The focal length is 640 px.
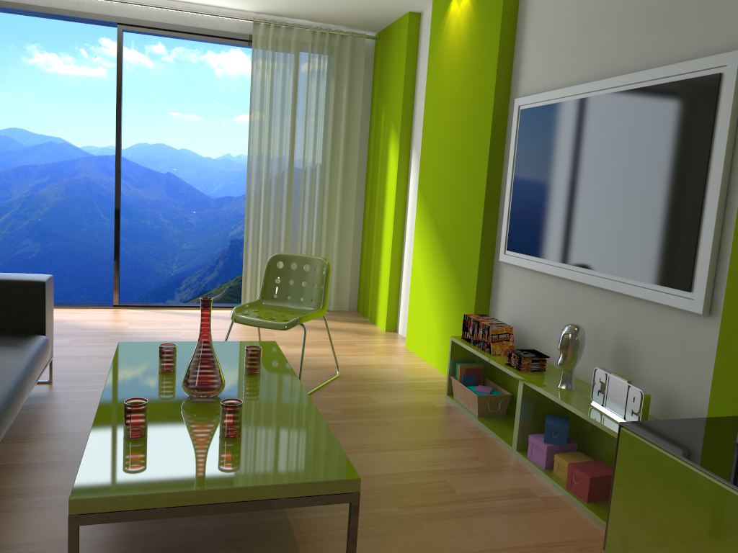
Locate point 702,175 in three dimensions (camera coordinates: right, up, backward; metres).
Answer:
(1.22, 0.37, -2.34)

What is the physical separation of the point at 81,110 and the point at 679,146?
10.6 m

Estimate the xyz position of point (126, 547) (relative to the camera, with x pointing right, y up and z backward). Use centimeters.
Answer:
(-79, -89, -209)

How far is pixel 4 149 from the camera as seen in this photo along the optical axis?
10360mm

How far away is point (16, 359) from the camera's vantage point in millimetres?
2829

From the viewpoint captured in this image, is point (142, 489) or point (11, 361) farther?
point (11, 361)

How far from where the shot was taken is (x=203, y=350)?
98.1 inches

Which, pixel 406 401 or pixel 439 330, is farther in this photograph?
pixel 439 330

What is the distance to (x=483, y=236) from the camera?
3848 millimetres

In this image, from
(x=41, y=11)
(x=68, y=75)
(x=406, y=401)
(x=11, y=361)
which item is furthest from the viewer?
(x=68, y=75)

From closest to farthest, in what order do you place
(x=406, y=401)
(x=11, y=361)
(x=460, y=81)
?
1. (x=11, y=361)
2. (x=406, y=401)
3. (x=460, y=81)

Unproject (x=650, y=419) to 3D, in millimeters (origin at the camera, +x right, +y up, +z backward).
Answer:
(1123, -571, -2550)

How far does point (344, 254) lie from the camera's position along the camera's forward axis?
6078 millimetres

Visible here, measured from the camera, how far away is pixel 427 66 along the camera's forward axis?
16.4ft

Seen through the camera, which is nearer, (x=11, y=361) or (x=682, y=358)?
(x=682, y=358)

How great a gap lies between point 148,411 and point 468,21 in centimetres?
311

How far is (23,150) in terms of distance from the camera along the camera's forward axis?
10509 mm

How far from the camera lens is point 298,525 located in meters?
2.29

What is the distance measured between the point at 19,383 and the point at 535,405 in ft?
7.46

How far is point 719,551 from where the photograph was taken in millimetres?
1529

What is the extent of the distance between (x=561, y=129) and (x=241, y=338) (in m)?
2.86

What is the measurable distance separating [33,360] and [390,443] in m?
1.71

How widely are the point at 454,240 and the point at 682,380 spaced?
198 cm
